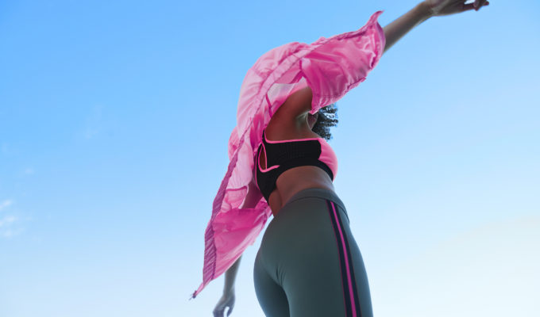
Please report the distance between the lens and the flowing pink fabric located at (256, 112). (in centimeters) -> about 186.9 cm
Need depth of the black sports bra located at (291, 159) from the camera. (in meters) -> about 1.734 m
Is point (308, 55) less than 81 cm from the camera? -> nope
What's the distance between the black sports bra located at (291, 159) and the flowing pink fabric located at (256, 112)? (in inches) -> about 9.5 in
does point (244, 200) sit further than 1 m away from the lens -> yep
